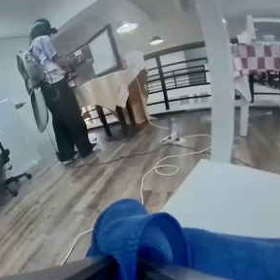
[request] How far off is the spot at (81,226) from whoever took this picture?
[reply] Around 2.2 feet.
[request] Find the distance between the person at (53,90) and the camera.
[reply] Around 4.5 feet.
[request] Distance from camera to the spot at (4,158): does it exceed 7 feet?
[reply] No.
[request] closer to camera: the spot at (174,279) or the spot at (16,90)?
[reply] The spot at (174,279).
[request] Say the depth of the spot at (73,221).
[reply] Around 2.3 feet.
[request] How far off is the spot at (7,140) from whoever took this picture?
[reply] Around 5.7 feet.
